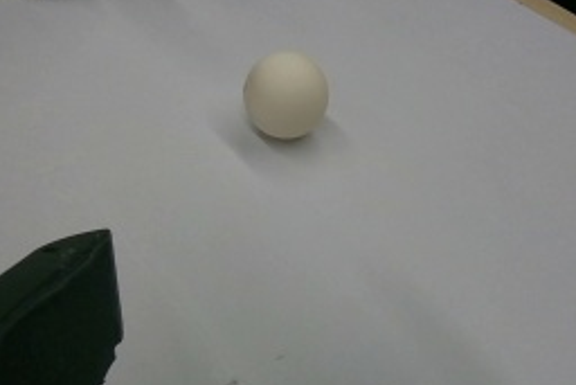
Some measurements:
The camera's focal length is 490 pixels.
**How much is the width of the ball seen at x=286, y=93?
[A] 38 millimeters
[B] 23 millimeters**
A

